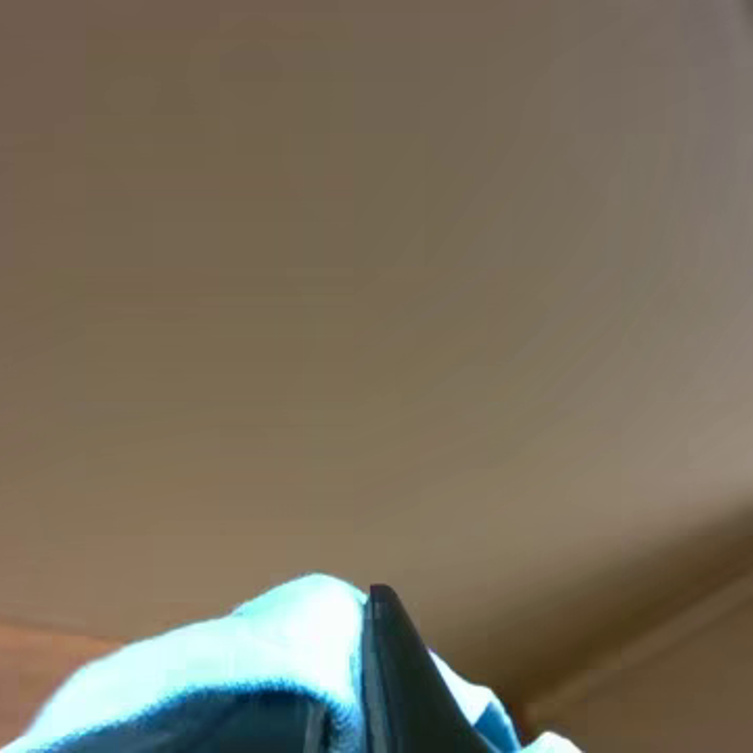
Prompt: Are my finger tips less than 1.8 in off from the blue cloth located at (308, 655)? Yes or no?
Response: yes

